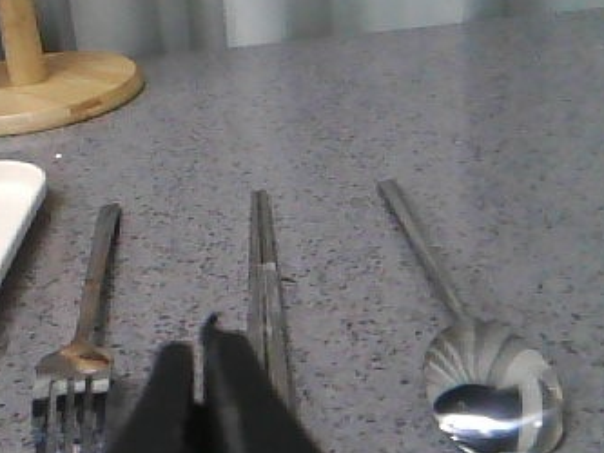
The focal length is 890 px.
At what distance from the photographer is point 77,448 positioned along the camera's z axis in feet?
0.817

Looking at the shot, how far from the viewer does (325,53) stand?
0.618 m

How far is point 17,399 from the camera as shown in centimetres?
28.4

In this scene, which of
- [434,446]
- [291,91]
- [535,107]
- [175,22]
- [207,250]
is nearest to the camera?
[434,446]

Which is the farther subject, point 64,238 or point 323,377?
point 64,238

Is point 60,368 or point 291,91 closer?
point 60,368

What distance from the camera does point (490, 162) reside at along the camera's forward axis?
1.421 ft

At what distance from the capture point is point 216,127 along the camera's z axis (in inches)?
19.64

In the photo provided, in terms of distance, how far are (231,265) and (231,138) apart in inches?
5.57

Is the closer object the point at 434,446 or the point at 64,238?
the point at 434,446

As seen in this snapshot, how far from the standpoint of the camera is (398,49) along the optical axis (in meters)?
0.614

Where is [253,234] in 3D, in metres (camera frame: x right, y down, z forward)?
(-0.020, 0.003, 0.375)

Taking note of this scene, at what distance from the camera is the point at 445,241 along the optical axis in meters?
0.365

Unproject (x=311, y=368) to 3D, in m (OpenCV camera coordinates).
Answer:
(0.002, 0.045, 0.293)

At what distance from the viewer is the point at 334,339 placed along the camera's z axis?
307 millimetres

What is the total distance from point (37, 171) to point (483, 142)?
0.719ft

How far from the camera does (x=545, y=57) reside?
1.881 feet

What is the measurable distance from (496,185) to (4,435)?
238 millimetres

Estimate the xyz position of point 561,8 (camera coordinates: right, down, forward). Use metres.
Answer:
(0.187, -0.160, 0.674)

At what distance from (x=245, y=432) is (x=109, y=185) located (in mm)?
358

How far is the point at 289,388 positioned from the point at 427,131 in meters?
0.227

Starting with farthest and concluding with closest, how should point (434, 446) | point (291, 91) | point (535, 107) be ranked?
1. point (291, 91)
2. point (535, 107)
3. point (434, 446)

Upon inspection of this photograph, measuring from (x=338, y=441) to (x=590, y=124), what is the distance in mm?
270
